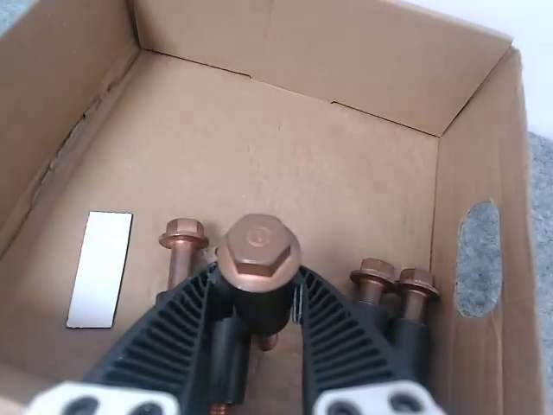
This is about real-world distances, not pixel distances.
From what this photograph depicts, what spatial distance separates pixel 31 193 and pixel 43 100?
41mm

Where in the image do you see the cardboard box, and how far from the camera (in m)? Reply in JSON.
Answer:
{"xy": [302, 60], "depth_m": 0.215}

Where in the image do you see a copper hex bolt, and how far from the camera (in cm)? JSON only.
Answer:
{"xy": [257, 251], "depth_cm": 10.7}

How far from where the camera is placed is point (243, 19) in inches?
7.82

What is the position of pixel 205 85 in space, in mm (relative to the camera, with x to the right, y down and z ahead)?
(-47, -73, 231)

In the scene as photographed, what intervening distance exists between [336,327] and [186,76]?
185 mm

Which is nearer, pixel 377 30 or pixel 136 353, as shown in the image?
pixel 136 353

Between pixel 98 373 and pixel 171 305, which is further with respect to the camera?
pixel 171 305

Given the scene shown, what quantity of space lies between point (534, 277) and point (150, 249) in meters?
0.153

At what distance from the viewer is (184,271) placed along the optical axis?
16.6cm

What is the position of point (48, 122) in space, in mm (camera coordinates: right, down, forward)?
(-103, -37, 171)

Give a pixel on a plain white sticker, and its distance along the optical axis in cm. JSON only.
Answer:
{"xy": [100, 269], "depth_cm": 17.1}

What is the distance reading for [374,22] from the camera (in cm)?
18.9

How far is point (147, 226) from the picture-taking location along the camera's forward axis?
0.608 feet

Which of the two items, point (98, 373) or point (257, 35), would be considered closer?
point (98, 373)

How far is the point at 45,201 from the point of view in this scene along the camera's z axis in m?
0.179

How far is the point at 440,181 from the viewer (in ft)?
0.726

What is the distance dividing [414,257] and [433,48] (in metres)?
0.105

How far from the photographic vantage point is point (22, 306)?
15.9 cm

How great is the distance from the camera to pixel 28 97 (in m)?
0.155
